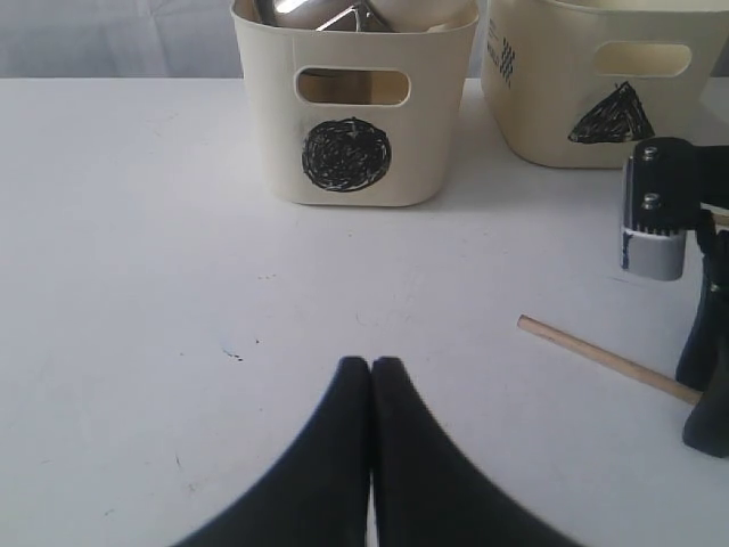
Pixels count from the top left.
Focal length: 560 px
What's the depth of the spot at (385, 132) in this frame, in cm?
39.9 centimetres
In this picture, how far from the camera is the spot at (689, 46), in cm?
41.8 centimetres
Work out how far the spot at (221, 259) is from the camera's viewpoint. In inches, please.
15.8 inches
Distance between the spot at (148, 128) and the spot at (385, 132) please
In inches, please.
11.6 inches
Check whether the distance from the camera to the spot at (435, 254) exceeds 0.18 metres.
Yes
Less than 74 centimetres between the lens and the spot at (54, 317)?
Yes
